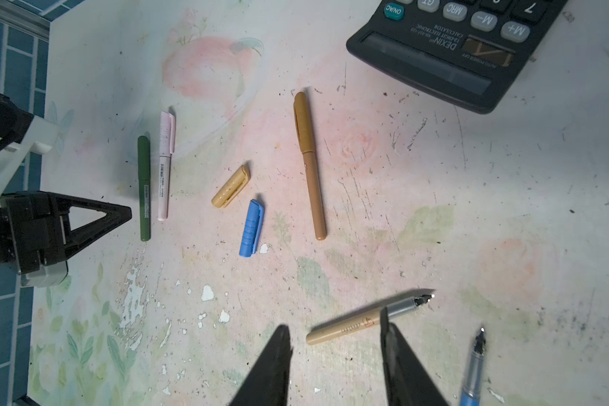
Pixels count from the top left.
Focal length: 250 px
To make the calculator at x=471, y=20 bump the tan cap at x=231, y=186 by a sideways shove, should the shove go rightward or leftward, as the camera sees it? leftward
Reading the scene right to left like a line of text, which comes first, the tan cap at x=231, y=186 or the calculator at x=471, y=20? the calculator
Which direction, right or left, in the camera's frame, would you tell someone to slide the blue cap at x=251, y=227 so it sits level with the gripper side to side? right
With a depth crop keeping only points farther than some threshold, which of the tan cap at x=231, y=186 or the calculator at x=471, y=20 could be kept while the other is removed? the tan cap
